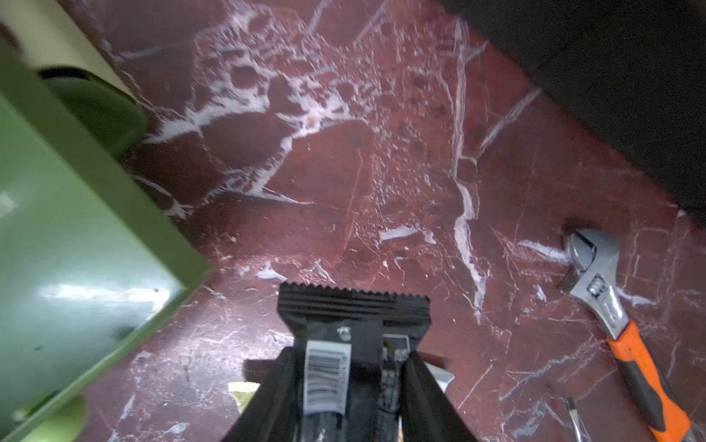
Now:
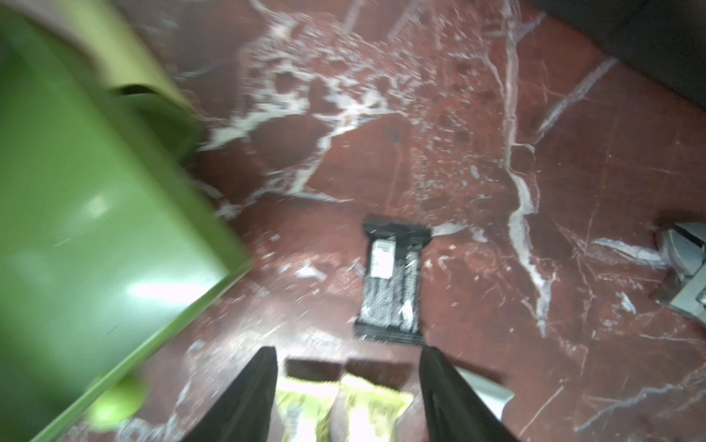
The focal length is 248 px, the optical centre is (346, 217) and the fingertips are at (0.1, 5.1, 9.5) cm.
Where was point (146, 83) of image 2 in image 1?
[76, 65]
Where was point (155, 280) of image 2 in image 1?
[92, 292]
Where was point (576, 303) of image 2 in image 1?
[504, 295]
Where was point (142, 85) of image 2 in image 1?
[71, 67]
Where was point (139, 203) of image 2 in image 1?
[66, 201]
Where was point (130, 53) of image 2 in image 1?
[55, 27]
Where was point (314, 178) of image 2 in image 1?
[275, 179]
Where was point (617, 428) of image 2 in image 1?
[529, 394]
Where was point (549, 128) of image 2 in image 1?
[488, 144]
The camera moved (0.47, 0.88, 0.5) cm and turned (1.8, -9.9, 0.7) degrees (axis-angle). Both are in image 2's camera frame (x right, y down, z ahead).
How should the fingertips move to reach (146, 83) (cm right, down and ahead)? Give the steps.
In image 1: (76, 65)
Lens distortion: small
With the camera's turn undone = (76, 65) rotated by (-1.8, 9.9, -0.7) degrees = (157, 99)
Disparity in y = 99 - 83 = 16 px
Pixels from centre = 99 - 217 = -118 px
Depth = (focal length * move down - pixels from centre * move ahead) / disparity = (248 * 0.88 - (-118) * 0.5) / 16 = (218.24 - (-59)) / 16 = 277.24 / 16 = 17.3 cm
Right of the camera ~ -14.0 cm
Down from the camera ~ -8.7 cm
From the fingertips = (right, down, depth) - fingertips = (-14.0, -8.7, 17.3) - (0.1, 5.1, 9.5) = (-14.1, -13.8, 7.8) cm
Between the fingers? no
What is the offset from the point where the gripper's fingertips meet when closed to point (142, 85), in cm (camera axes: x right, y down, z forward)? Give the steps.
In image 1: (71, 67)
Lens distortion: small
With the camera's turn undone = (71, 67) rotated by (-1.8, 9.9, -0.7) degrees = (154, 101)
Disparity in y = 101 - 85 = 16 px
Pixels from centre = 101 - 217 = -116 px
Depth = (focal length * move down - pixels from centre * move ahead) / disparity = (248 * 0.88 - (-116) * 0.5) / 16 = (218.24 - (-58)) / 16 = 276.24 / 16 = 17.3 cm
Right of the camera ~ -14.3 cm
Down from the camera ~ -8.7 cm
From the fingertips = (right, down, depth) - fingertips = (-14.3, -8.7, 17.3) - (0.1, 5.1, 9.5) = (-14.4, -13.8, 7.8) cm
Between the fingers? no
